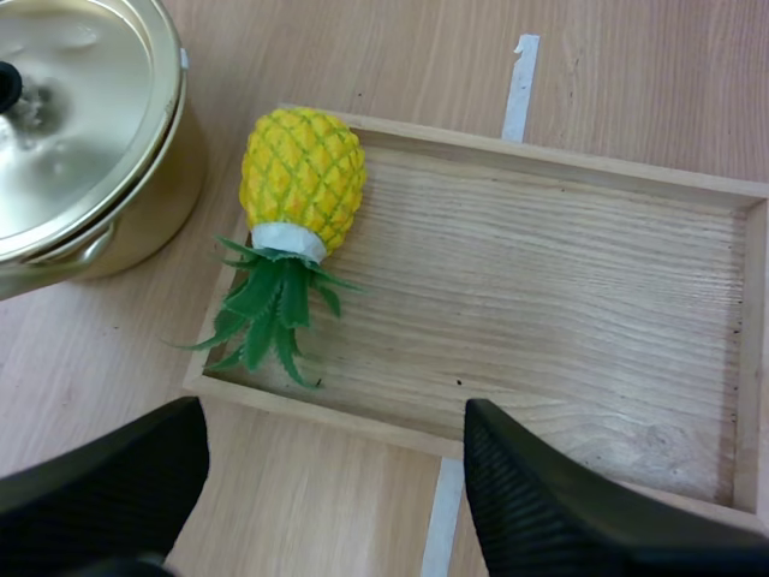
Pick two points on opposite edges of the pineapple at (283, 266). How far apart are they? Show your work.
Actual size: about 11.7 cm
Opposite edges: (256, 368), (326, 115)
Size in pixels = sqrt((326 - 256)^2 + (368 - 115)^2) = 263 px
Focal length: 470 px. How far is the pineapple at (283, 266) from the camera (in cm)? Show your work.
Distance from the camera = focal length * actual size / size in pixels = 470 * 11.7 / 263 = 20.9 cm
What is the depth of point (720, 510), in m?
0.19
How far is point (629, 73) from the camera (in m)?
0.27
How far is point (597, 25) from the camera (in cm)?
28.1
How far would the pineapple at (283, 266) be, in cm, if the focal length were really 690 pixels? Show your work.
Distance from the camera = focal length * actual size / size in pixels = 690 * 11.7 / 263 = 30.7 cm
